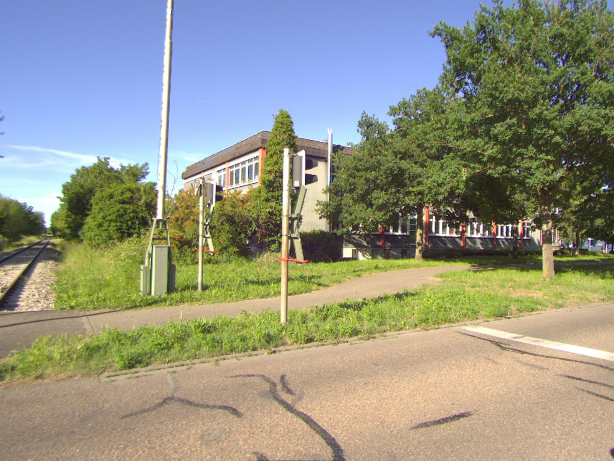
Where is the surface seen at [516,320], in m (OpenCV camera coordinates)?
(4.08, 1.70, 7.52)

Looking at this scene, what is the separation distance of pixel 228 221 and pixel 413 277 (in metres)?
9.49

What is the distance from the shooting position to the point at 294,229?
6.01 m

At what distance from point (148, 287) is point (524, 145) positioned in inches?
508

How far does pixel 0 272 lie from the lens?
14.7 m

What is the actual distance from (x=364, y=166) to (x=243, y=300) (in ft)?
49.6

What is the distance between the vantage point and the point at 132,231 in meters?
20.6

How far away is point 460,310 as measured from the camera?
775cm

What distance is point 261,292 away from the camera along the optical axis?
994 centimetres

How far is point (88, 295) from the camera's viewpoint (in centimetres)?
844

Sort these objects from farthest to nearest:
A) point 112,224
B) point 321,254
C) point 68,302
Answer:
point 321,254, point 112,224, point 68,302

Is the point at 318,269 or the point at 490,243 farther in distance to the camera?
the point at 490,243

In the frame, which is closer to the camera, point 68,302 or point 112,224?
point 68,302

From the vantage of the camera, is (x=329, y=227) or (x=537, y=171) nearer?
(x=537, y=171)

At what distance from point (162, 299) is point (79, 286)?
2605mm

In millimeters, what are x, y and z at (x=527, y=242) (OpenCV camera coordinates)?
(27863, 1403, 48887)

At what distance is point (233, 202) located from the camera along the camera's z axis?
1856 centimetres

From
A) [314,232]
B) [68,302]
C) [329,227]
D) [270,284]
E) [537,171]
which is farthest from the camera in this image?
[329,227]

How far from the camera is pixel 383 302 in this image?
8.10 m

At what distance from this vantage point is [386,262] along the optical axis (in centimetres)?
1922

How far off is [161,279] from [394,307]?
541cm

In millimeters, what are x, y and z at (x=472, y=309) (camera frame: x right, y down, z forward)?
(3467, 1587, 8053)

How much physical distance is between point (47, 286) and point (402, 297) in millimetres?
10199
